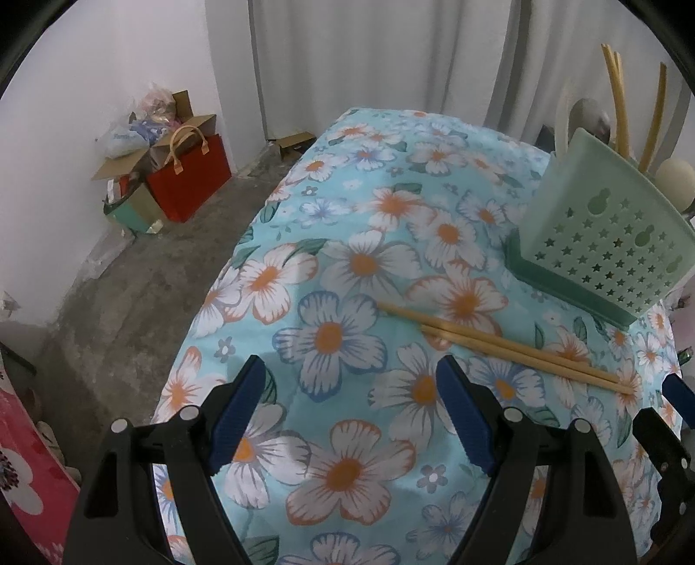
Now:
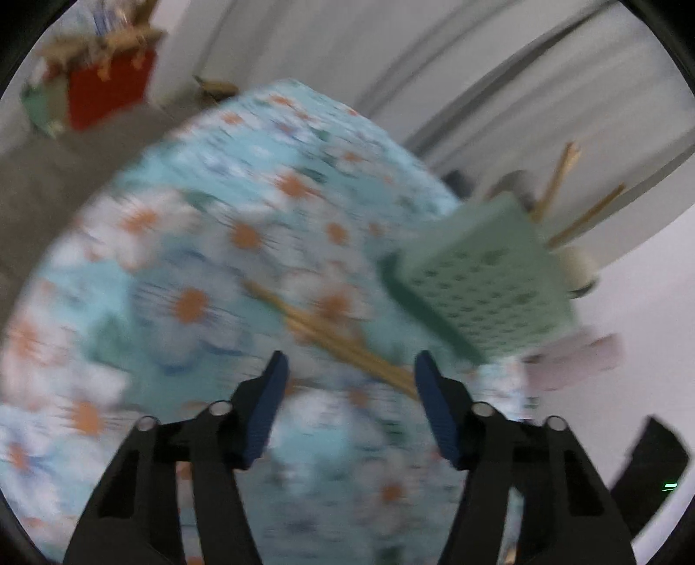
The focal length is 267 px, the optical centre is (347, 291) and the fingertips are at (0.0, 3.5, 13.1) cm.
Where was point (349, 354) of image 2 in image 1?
[489, 348]
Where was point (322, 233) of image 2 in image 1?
[434, 238]
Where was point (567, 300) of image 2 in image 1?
[686, 223]
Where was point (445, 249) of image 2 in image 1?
[553, 212]
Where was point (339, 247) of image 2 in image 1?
[455, 246]
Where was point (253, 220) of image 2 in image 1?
[365, 247]
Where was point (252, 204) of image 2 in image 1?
[359, 233]
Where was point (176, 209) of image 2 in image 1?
[293, 260]
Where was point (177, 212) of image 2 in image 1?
[295, 262]
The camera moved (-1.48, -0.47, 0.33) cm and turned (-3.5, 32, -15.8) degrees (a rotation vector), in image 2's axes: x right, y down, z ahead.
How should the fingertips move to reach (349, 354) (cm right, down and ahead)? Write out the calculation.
In image 1: (489, 348)
Lens distortion: too large to triangulate
Depth ≈ 17.7 cm
Right of the camera = (x - centre x) · depth / focal length = (349 - 347) · 17.7 / 267 = 0.1 cm
Down from the camera = (y - centre y) · depth / focal length = (354 - 291) · 17.7 / 267 = 4.2 cm
From the fingertips = (right, down, depth) - fingertips = (0.1, 4.2, 17.7) - (0.0, 3.5, 13.1) = (0.1, 0.7, 4.6) cm
Between the fingers? no
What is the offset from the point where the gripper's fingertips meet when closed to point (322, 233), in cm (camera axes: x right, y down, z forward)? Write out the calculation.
In image 1: (434, 238)
Lens distortion: too large to triangulate
Depth ≈ 18.8 cm
Right of the camera = (x - centre x) · depth / focal length = (322 - 347) · 18.8 / 267 = -1.8 cm
Down from the camera = (y - centre y) · depth / focal length = (233 - 291) · 18.8 / 267 = -4.1 cm
From the fingertips = (right, down, depth) - fingertips = (-1.8, -4.1, 18.8) - (0.0, 3.5, 13.1) = (-1.8, -7.6, 5.7) cm
Between the fingers? no
